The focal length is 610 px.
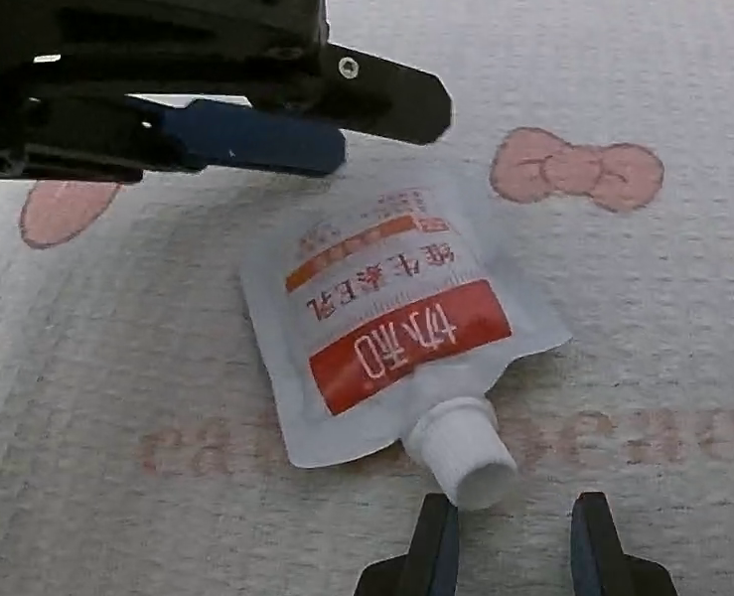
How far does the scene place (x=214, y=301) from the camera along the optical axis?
169 mm

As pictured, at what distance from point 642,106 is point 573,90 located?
23 millimetres

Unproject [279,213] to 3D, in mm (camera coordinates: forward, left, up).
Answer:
(184, 27, 26)

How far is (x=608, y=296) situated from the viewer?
0.469ft

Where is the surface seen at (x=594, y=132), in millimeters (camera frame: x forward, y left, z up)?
(172, -67, 51)

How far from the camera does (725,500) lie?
0.109 metres

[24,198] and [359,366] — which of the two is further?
[24,198]

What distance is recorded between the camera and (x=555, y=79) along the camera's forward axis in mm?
188

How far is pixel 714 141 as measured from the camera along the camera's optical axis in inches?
6.35

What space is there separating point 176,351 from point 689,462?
13.2 centimetres

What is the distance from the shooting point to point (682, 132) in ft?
0.543

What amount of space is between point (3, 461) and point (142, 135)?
0.100 meters

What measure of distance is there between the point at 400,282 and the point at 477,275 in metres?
0.018

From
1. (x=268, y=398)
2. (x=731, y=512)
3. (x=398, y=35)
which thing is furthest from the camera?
(x=398, y=35)

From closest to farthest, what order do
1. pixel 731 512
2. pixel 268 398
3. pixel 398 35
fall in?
1. pixel 731 512
2. pixel 268 398
3. pixel 398 35

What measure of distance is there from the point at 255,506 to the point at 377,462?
3.1 cm

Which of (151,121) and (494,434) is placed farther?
(151,121)

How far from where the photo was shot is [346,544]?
12.5 cm

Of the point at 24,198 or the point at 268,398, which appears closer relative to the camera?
the point at 268,398

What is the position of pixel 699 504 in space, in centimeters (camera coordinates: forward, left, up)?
(11.1, -7.0, -4.4)

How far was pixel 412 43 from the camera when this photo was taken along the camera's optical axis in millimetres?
214

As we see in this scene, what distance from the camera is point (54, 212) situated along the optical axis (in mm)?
208

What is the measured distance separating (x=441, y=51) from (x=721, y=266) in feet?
0.410
